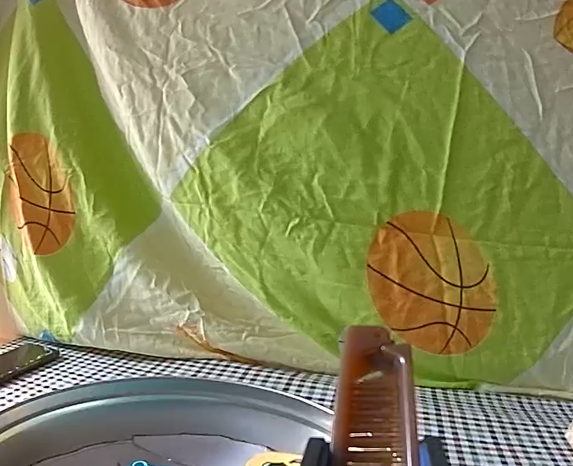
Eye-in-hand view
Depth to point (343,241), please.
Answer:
approx. 45.9 cm
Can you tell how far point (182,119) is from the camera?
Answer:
approx. 48.0 cm
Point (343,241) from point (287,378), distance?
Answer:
approx. 17.1 cm
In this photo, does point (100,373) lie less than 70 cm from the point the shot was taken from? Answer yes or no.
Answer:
yes
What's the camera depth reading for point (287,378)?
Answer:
approx. 47.5 cm
